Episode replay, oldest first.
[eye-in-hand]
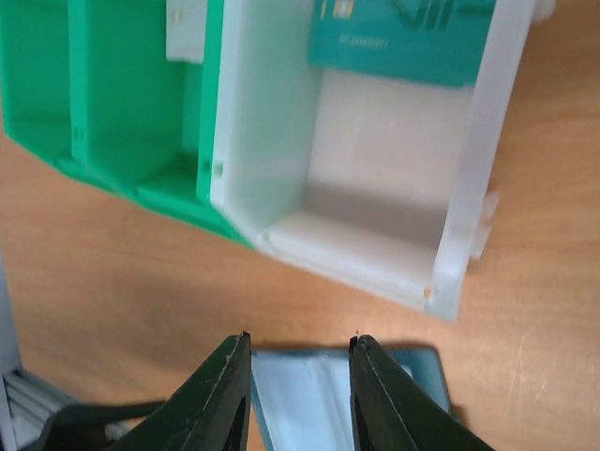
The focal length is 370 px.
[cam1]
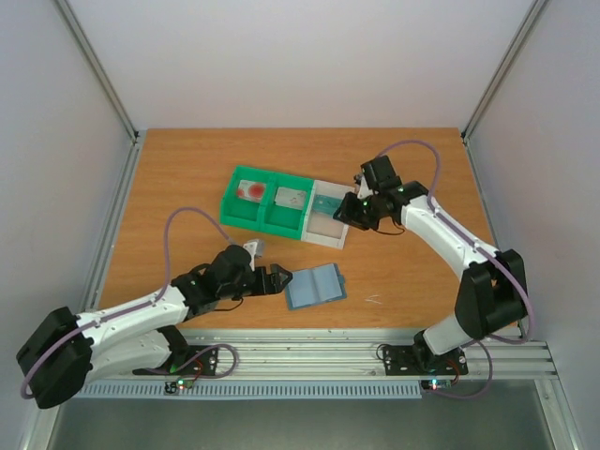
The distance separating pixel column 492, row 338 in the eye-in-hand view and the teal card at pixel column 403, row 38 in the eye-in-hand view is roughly 0.162 meters.
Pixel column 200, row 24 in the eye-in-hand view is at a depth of 0.238 meters.
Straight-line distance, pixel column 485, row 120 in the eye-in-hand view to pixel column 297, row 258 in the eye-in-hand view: 0.123 meters.
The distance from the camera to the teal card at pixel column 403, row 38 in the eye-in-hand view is 0.178 meters.
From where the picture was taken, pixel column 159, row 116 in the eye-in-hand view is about 0.274 meters away.
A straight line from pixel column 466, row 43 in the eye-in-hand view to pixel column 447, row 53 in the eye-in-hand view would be 0.008 meters long.
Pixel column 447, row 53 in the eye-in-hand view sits 0.169 meters from the camera.
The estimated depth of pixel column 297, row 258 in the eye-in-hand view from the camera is 0.209 meters.
